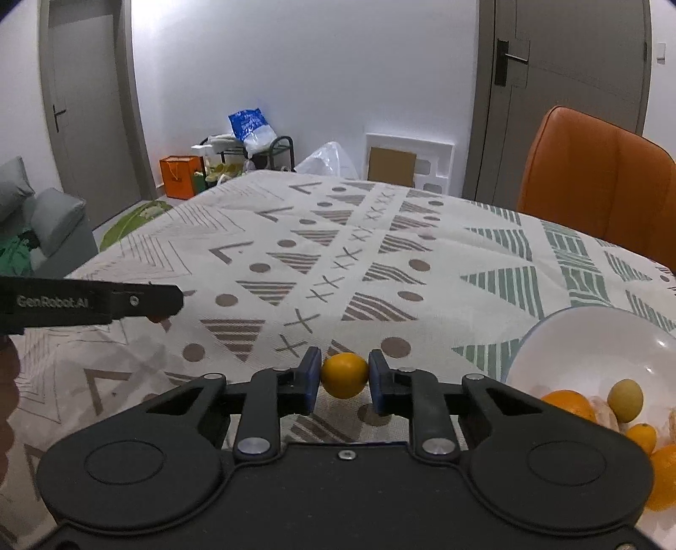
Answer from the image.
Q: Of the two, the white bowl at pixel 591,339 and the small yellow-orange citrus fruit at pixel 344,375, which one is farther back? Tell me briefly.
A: Probably the white bowl.
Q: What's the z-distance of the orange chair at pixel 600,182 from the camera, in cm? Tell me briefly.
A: 46.2 cm, roughly.
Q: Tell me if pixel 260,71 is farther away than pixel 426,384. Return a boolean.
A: True
